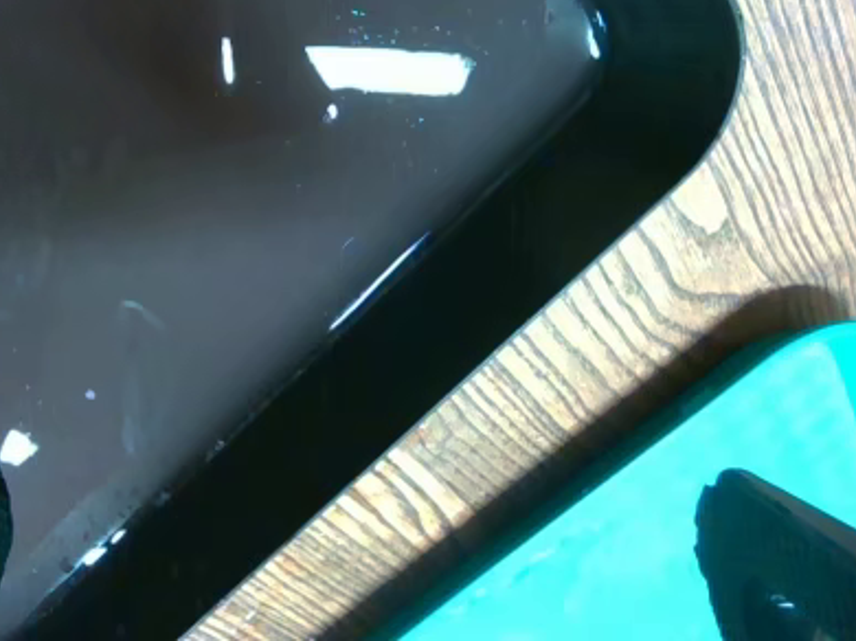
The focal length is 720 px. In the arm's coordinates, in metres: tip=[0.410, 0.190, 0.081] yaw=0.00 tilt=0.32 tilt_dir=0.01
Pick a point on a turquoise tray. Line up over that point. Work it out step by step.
Turquoise tray: pixel (815, 426)
Going straight down, the gripper lands at: (238, 241)
Error right in the image ~ 0.220 m
Error up in the image ~ -0.110 m
Image right, in the arm's axes = (cos(yaw), sin(yaw)) = (cos(0.00), sin(0.00)) = (1.000, 0.000)
Image up, in the arm's axes = (-sin(yaw), cos(yaw)) = (0.000, 1.000)
Move = error right * image right + error up * image up = 0.220 * (1.000, 0.000) + (-0.110) * (0.000, 1.000) = (0.220, -0.110) m
Goal = tip + move = (0.410, 0.190) + (0.220, -0.110) = (0.630, 0.080) m
Length of the move = sqrt(0.220**2 + (-0.110)**2) = 0.246 m
Lined up before moving (within 0.02 m)? 0.246 >= 0.02, so no
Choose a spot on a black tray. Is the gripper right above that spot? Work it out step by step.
Black tray: pixel (308, 137)
Going straight down, the gripper lands at: (238, 241)
Error right in the image ~ 0.017 m
Error up in the image ~ 0.024 m
Image right, in the arm's axes = (cos(yaw), sin(yaw)) = (cos(0.00), sin(0.00)) = (1.000, 0.000)
Image up, in the arm's axes = (-sin(yaw), cos(yaw)) = (0.000, 1.000)
Move = error right * image right + error up * image up = 0.017 * (1.000, 0.000) + 0.024 * (0.000, 1.000) = (0.017, 0.024) m
Goal = tip + move = (0.410, 0.190) + (0.017, 0.024) = (0.427, 0.214) m
Length of the move = sqrt(0.017**2 + 0.024**2) = 0.029 m
Lined up (within 0.02 m)? 0.029 >= 0.02, so no
